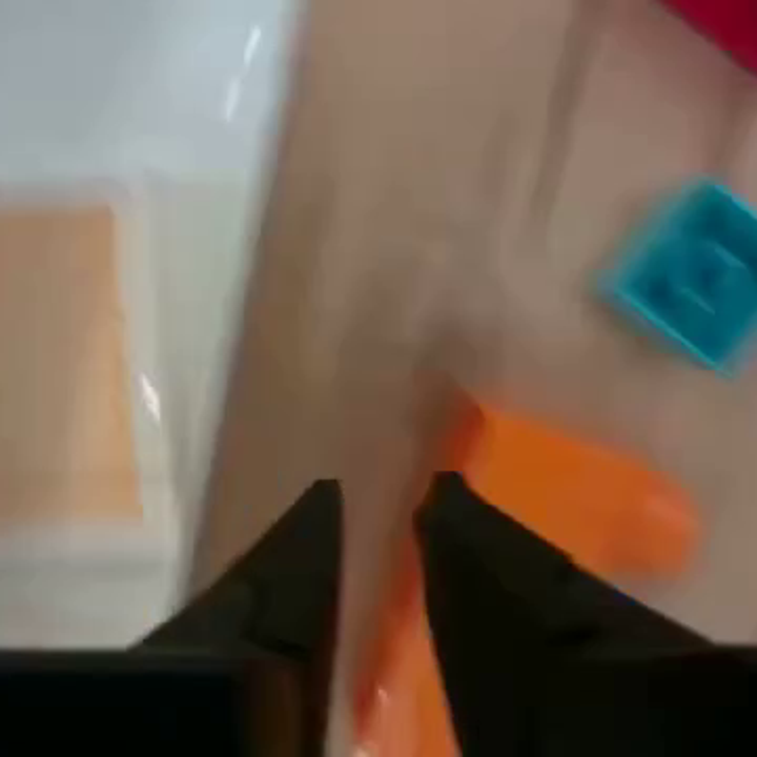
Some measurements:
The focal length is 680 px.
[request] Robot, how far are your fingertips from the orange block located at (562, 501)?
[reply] 5.9 cm.
